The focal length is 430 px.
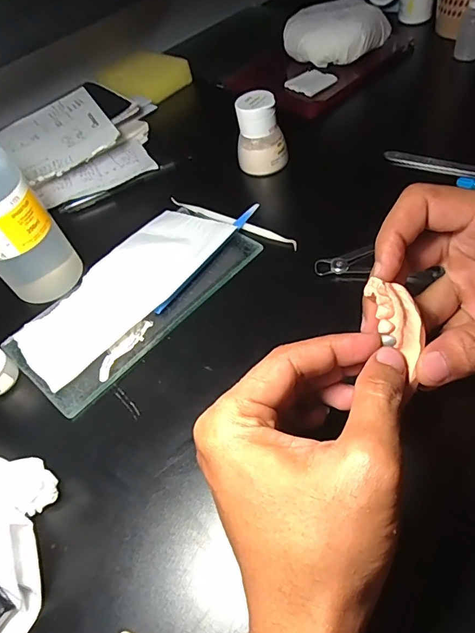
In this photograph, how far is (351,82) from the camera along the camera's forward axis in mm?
505

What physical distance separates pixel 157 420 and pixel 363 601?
0.177m

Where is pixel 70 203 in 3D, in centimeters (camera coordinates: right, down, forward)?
(-16.1, -10.9, 43.4)

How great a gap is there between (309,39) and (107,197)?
29.9 cm

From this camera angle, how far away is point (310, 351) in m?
0.189

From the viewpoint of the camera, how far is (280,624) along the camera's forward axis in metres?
0.140

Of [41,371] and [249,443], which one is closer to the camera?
[249,443]

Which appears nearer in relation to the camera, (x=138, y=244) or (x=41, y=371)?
(x=41, y=371)

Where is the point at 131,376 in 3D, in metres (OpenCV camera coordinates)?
(-0.076, 0.044, 0.312)

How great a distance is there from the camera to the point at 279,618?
5.53 inches

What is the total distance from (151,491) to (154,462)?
0.017 m

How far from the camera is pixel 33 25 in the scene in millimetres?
345

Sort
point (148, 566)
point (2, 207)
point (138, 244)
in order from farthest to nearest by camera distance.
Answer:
point (138, 244) > point (2, 207) > point (148, 566)

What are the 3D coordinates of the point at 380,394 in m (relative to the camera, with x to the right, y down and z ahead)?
(0.058, 0.032, 0.167)

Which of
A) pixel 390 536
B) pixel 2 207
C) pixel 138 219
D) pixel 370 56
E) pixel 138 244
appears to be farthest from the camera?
pixel 370 56

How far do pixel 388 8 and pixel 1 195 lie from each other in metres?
0.578

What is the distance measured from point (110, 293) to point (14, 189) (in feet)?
0.313

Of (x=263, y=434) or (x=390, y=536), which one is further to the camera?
(x=263, y=434)

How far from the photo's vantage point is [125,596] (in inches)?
8.81

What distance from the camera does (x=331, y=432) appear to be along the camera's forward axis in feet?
0.747

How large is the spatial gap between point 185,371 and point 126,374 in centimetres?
4.4

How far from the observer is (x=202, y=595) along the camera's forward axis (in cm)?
21.8

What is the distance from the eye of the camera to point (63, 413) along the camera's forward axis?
30.0cm
